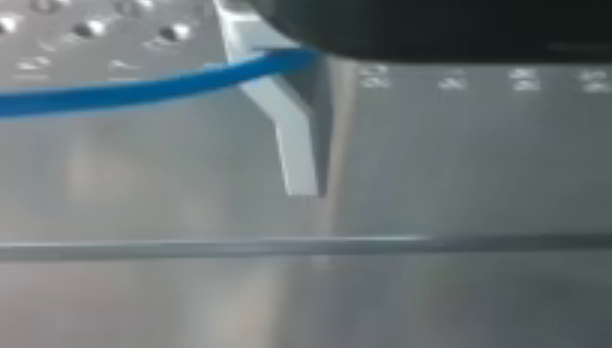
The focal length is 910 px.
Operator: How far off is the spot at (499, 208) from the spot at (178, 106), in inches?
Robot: 3 in
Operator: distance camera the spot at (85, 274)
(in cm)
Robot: 18 cm
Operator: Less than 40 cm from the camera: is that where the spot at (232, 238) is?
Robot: yes
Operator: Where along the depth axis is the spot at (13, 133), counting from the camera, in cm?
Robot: 20 cm
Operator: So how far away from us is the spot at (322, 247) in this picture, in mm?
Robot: 188 mm
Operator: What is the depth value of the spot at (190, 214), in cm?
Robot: 19 cm
